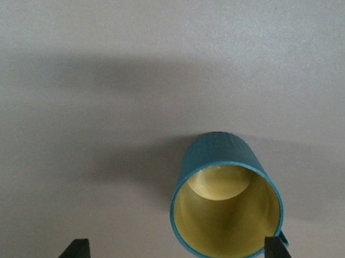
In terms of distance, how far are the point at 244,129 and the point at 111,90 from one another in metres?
0.133

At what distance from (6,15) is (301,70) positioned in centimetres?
27.4

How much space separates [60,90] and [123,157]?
0.089m

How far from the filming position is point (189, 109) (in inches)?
11.25

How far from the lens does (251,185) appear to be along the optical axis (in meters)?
0.292

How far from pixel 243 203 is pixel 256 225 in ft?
0.132

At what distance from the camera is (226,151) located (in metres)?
0.229

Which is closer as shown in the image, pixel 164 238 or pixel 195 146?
pixel 195 146

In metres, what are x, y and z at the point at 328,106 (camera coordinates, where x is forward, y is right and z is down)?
(0.272, 0.149, -0.021)

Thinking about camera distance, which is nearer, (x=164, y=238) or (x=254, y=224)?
(x=254, y=224)

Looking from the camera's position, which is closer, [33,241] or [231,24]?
[231,24]

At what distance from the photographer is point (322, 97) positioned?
27.1 centimetres

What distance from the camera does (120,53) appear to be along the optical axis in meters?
0.279

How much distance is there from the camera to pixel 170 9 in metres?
0.265

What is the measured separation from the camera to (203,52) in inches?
10.69

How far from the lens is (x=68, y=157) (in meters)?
0.310

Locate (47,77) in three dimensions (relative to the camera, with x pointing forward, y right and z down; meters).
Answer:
(0.292, -0.118, -0.049)
